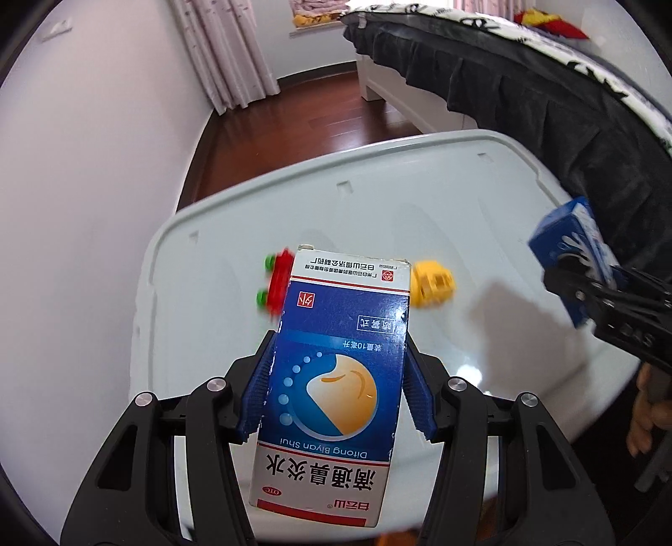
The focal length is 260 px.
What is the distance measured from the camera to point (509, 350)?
189 millimetres

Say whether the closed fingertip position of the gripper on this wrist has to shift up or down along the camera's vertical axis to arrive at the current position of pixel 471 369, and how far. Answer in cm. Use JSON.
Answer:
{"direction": "down", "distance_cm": 4.7}

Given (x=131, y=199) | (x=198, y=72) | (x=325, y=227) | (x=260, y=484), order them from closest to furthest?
(x=260, y=484) < (x=325, y=227) < (x=131, y=199) < (x=198, y=72)

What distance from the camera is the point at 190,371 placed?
0.226 m

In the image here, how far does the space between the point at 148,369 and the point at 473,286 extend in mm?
370

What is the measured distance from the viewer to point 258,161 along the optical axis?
1.191 metres

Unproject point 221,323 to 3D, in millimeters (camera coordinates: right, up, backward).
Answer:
(-124, -53, -250)

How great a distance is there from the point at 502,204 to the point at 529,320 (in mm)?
152

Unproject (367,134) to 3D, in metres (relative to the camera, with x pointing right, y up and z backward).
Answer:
(0.142, 0.694, -1.152)

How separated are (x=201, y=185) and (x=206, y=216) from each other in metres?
1.005

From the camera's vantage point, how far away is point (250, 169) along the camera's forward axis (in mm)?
1164

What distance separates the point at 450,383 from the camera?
0.072m

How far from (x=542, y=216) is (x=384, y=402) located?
12.59 inches

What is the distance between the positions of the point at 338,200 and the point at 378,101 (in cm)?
139.7

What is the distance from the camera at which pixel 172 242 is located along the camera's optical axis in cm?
32.8

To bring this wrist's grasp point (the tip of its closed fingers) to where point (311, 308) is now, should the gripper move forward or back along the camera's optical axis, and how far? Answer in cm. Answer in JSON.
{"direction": "back", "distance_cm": 3.4}

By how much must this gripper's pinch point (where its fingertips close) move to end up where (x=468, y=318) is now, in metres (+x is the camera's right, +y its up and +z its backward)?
(0.119, -0.006, -0.082)

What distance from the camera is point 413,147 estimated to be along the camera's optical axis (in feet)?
1.115

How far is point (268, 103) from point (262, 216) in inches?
70.16

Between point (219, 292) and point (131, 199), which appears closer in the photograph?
point (219, 292)

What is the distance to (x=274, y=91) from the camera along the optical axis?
4.766ft

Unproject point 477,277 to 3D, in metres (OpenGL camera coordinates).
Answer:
(0.137, -0.004, -0.231)

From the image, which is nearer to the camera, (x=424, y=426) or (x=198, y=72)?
(x=424, y=426)

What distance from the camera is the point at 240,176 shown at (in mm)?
1147

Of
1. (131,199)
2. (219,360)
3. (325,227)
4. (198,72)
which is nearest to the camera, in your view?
(219,360)

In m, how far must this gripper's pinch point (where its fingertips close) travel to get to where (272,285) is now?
0.131

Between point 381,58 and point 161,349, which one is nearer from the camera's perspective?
point 161,349
